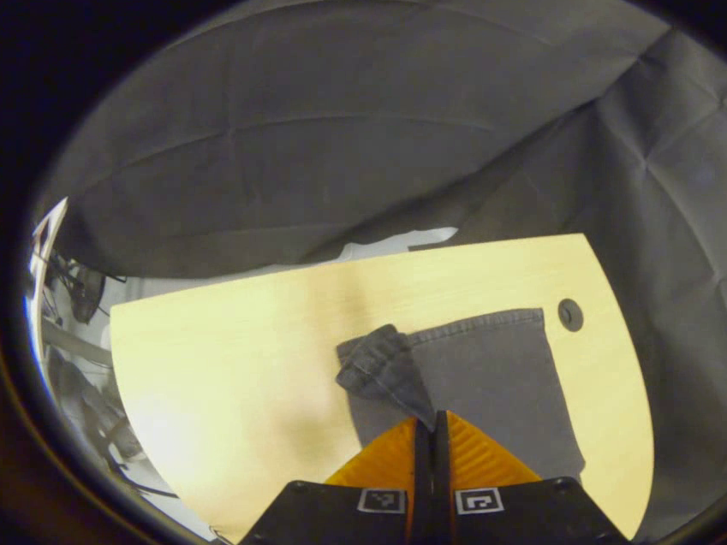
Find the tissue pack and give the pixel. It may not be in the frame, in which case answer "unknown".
unknown
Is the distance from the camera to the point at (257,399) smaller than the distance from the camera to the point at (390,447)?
no
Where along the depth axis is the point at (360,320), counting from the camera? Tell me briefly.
271 millimeters, roughly.
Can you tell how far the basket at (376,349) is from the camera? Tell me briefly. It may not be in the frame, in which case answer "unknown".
unknown
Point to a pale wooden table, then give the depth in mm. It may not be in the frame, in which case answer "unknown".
(221,385), 240 millimeters
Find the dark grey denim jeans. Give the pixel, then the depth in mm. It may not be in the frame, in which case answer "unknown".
(478,369), 245 millimeters
